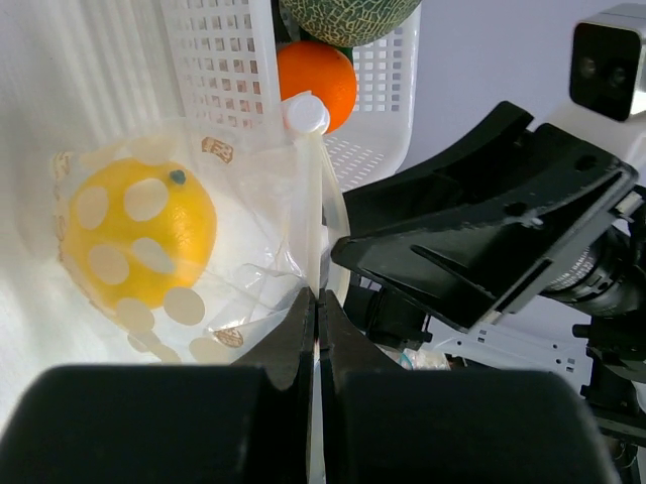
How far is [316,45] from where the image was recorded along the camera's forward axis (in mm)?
310

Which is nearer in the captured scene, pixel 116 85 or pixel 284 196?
pixel 284 196

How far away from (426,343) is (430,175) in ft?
1.12

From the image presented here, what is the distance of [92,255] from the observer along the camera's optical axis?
15.6 cm

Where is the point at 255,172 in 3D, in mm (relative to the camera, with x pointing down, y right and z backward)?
(-30, -29, -164)

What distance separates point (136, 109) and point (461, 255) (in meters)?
0.21

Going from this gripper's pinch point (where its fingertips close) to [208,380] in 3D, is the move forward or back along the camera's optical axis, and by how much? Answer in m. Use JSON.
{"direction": "back", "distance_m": 0.117}

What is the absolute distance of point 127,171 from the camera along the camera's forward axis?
6.14 inches

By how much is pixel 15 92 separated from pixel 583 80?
279 millimetres

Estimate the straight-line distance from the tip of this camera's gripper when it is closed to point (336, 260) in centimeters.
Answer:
3.0

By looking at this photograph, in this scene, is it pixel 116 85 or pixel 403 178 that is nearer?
pixel 403 178

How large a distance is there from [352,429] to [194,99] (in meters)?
0.26

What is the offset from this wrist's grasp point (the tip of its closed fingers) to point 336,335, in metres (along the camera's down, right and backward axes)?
(0.002, 0.005, 0.054)

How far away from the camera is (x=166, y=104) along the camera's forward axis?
0.26 metres

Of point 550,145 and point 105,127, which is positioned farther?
point 105,127

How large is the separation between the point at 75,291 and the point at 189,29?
166mm

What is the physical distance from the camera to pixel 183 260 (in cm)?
15.4

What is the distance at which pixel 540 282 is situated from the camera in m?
0.19

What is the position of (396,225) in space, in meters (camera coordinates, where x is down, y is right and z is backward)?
(-0.009, 0.032, -0.176)

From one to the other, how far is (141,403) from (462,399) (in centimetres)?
2.6

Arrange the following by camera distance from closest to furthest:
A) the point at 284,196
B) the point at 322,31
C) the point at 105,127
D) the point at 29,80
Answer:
the point at 284,196, the point at 29,80, the point at 105,127, the point at 322,31

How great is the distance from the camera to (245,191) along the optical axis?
0.534 feet

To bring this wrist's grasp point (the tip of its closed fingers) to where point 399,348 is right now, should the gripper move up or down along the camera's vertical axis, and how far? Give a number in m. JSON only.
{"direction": "down", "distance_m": 0.114}

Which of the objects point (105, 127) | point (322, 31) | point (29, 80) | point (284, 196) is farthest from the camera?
point (322, 31)

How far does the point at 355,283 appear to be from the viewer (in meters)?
0.57

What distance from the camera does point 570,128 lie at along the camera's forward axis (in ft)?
0.66

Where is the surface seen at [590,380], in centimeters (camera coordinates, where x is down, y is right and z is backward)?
(15.7, 30.9, -45.1)
